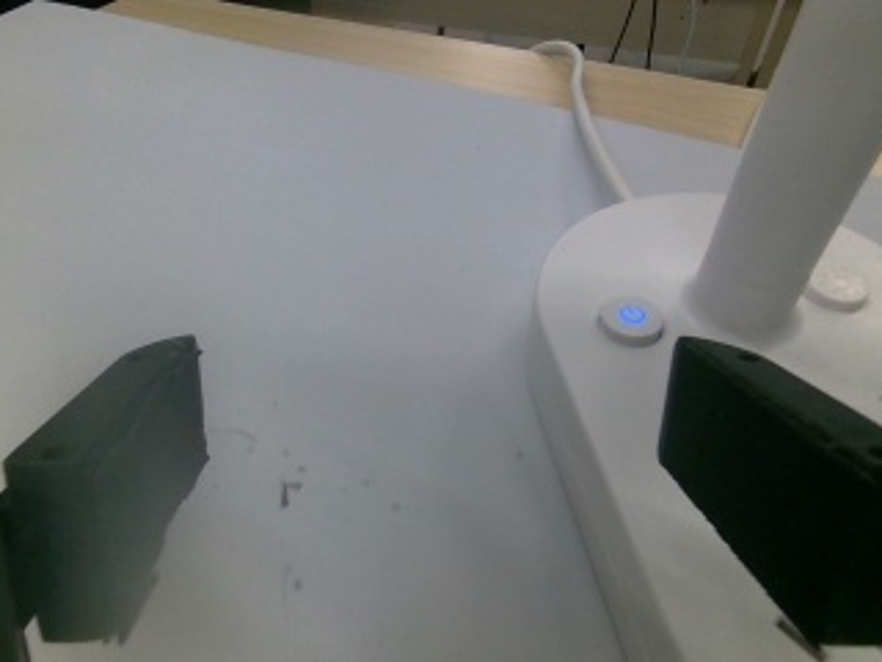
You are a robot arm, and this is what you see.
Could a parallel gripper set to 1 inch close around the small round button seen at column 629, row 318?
Yep.
